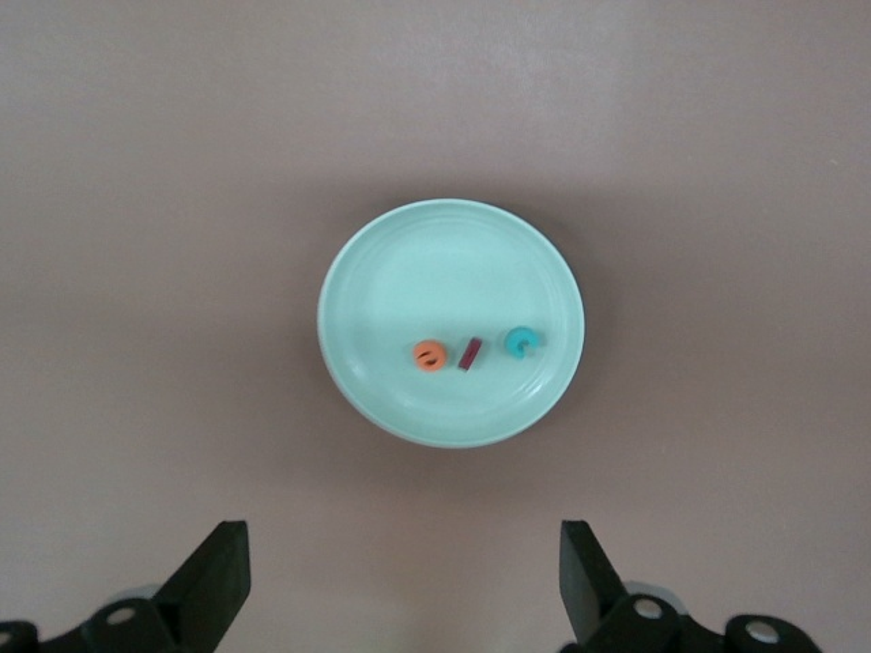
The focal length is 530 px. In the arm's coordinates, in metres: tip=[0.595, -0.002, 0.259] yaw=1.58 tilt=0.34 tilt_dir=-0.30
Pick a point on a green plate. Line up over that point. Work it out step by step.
Green plate: at (445, 271)
Going straight down, the gripper lands at: (460, 277)
Offset right in the picture ≈ -0.012 m
Offset up in the picture ≈ 0.005 m
Picture right, in the arm's axes = (cos(yaw), sin(yaw)) = (cos(1.58), sin(1.58)) = (-0.009, 1.000)
Picture up, in the arm's axes = (-sin(yaw), cos(yaw)) = (-1.000, -0.009)
Move = offset right × picture right + offset up × picture up = -0.012 × (-0.009, 1.000) + 0.005 × (-1.000, -0.009) = (-0.005, -0.012) m
New position = tip + move = (0.595, -0.002) + (-0.005, -0.012) = (0.590, -0.014) m
Distance to move = √((-0.005)² + (-0.012)²) = 0.013 m
Lined up before the move (within 0.02 m)? 0.013 < 0.02, so yes
